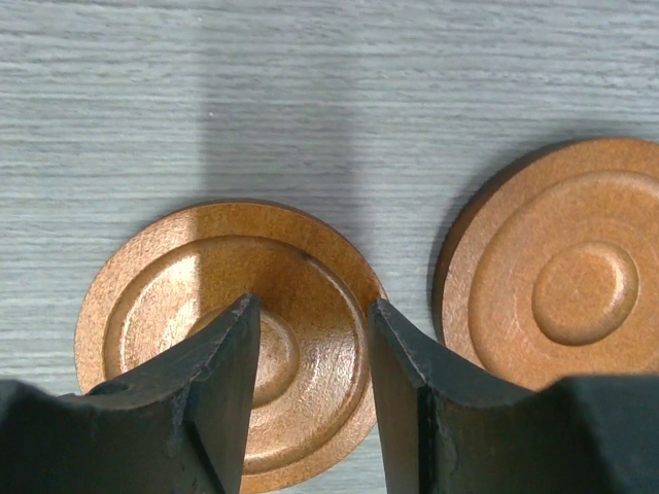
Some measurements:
If you measured straight from the ringed wooden coaster at pixel (147, 298) to the spot at pixel (471, 322) with a ruler, what would you get?
A) 0.111 metres B) 0.201 metres
A) 0.111 metres
distance camera the ringed wooden coaster at pixel (147, 298)
A) 0.077 metres B) 0.022 metres C) 0.041 metres D) 0.145 metres
D) 0.145 metres
How far would I have to move to get from the spot at pixel (75, 195) to the spot at pixel (69, 207) in a straight line, in m?
0.005 metres
how far away is the spot at pixel (75, 195) from the camera in this shot
A) 0.141 metres B) 0.205 metres
A) 0.141 metres
Give the depth of the spot at pixel (117, 125) relative to the camera.
A) 0.137 metres B) 0.215 metres
A) 0.137 metres
Estimate depth: the spot at pixel (4, 282).
A) 0.144 metres B) 0.238 metres C) 0.391 metres D) 0.088 metres
A) 0.144 metres
If I'm looking through this camera, how far away is the spot at pixel (69, 207)?
A) 0.141 metres B) 0.097 metres
A) 0.141 metres
